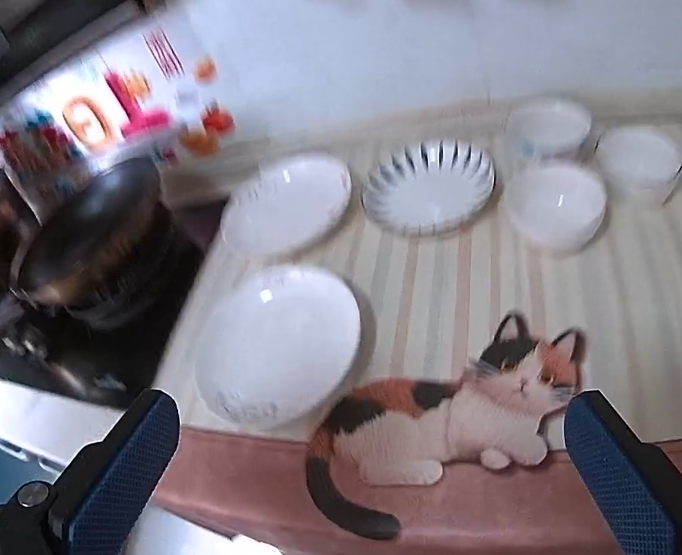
[request] The spot at pixel (x=214, y=382) or the spot at pixel (x=460, y=367): which one is farther away from the camera?
[reply] the spot at pixel (x=214, y=382)
[request] The spot at pixel (x=113, y=110) or the spot at pixel (x=163, y=348): which one is farther away from the camera?
[reply] the spot at pixel (x=113, y=110)
[request] The spot at pixel (x=618, y=403) or the spot at pixel (x=87, y=190): which one is farther away from the camera?
[reply] the spot at pixel (x=87, y=190)
